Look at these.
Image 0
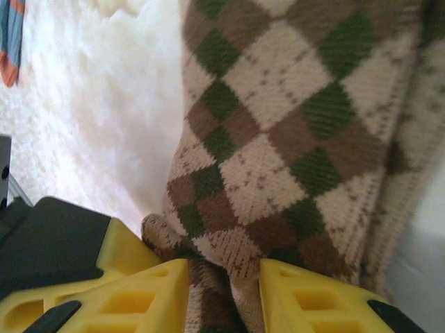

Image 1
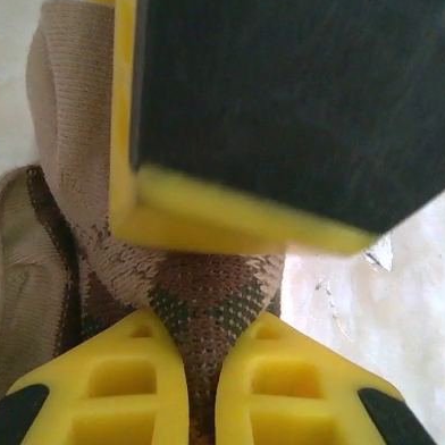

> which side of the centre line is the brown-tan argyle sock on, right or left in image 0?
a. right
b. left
a.
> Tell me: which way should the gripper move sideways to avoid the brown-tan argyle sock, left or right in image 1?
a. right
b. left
a.
